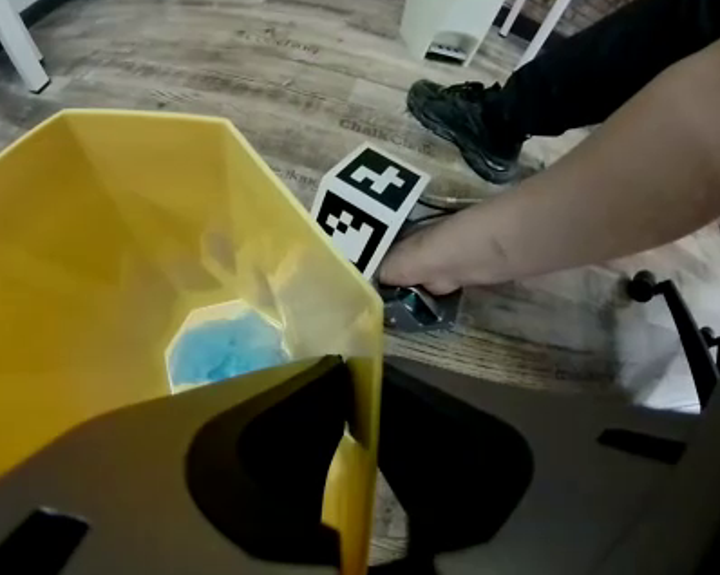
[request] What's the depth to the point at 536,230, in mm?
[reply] That's 160 mm.
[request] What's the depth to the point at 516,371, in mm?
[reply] That's 399 mm.
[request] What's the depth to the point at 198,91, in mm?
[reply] That's 411 mm.
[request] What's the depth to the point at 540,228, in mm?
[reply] That's 158 mm.
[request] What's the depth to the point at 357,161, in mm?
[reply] That's 189 mm.
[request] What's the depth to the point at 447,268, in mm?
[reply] That's 206 mm.
